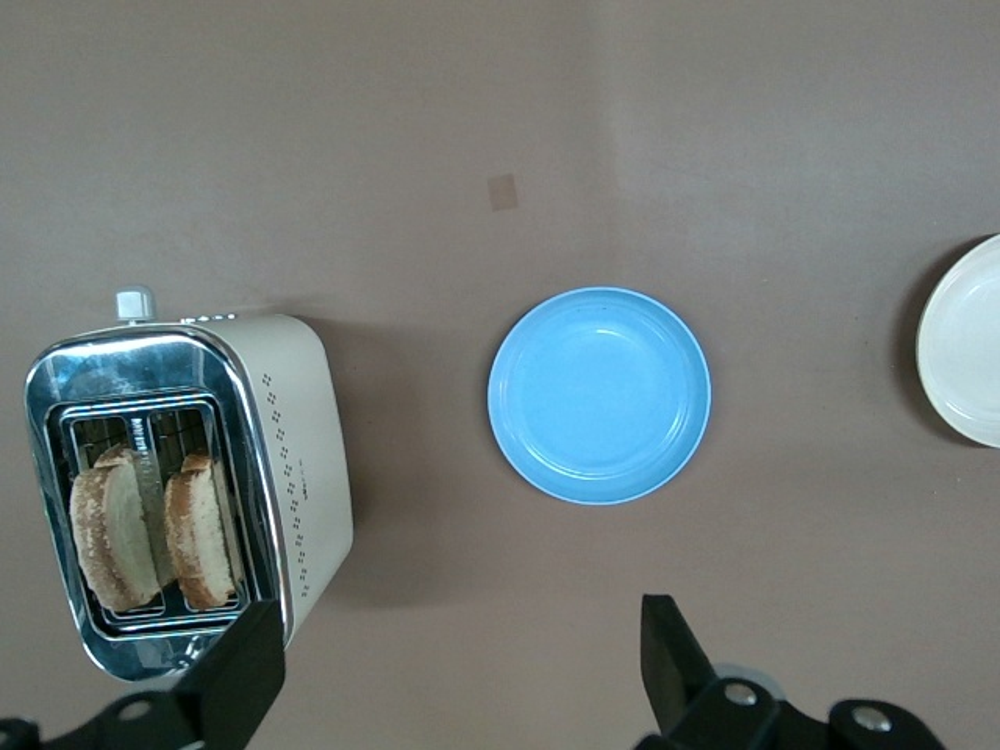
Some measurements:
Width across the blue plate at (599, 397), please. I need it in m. 0.201
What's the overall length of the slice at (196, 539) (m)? 0.092
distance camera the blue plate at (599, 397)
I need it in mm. 559
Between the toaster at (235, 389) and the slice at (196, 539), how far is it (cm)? 9.5
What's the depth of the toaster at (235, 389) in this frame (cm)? 38.8
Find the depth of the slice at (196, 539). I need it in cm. 37.1
